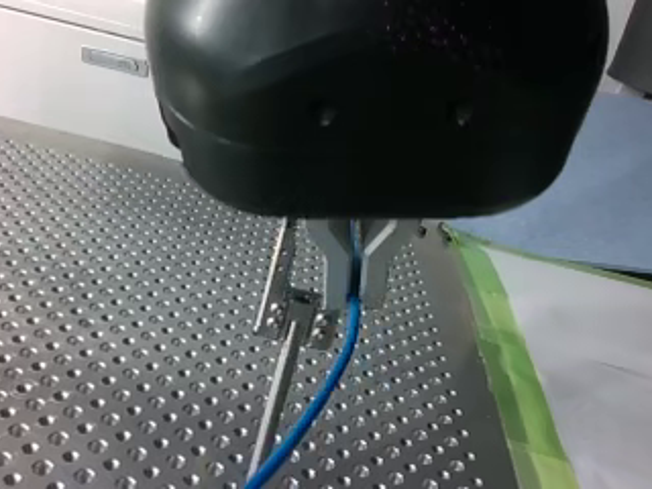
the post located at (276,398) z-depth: 268 mm
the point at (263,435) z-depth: 277 mm
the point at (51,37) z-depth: 1074 mm
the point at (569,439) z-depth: 426 mm
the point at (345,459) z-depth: 347 mm
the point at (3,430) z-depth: 304 mm
